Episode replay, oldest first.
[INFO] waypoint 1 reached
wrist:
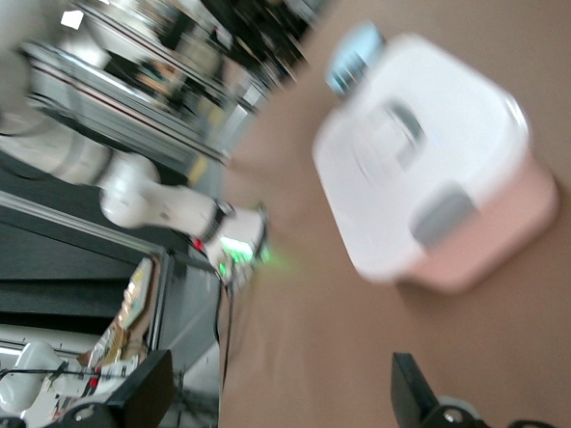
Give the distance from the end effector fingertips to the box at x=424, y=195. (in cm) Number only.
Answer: 27.5
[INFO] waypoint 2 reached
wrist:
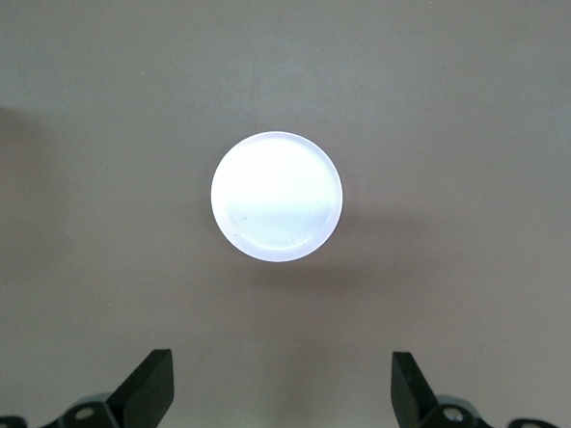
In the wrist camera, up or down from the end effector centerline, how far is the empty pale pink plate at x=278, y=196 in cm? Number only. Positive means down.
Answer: -5.6
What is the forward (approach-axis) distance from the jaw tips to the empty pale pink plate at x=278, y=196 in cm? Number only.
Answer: 38.7
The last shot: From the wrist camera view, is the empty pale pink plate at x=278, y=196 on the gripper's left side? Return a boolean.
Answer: True
